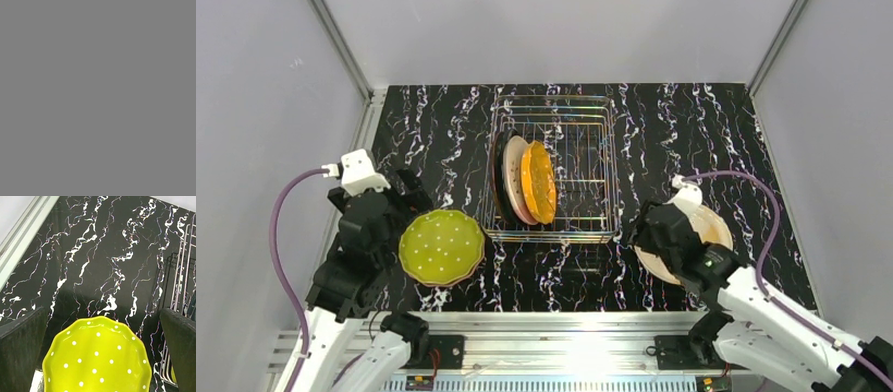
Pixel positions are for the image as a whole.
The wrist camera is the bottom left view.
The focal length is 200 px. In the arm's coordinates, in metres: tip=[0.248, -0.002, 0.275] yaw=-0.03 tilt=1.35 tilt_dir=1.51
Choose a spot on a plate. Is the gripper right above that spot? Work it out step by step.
Plate: pixel (96, 369)
Spot straight below the gripper: (85, 357)
Offset right in the picture: about 0.022 m
Offset up in the picture: about -0.019 m
Picture right, in the arm's axes = (cos(yaw), sin(yaw)) = (cos(-0.03), sin(-0.03)) = (1.000, -0.030)
Picture up, in the arm's axes = (-sin(yaw), cos(yaw)) = (0.030, 1.000)
Move = offset right * picture right + offset up * picture up = 0.022 * (1.000, -0.030) + (-0.019) * (0.030, 1.000) = (0.021, -0.020) m
Target = tip + move = (0.248, -0.002) + (0.021, -0.020) = (0.269, -0.022) m
Distance to move = sqrt(0.021^2 + (-0.020)^2) = 0.029 m
Lined up (within 0.02 m)? 0.029 >= 0.02, so no
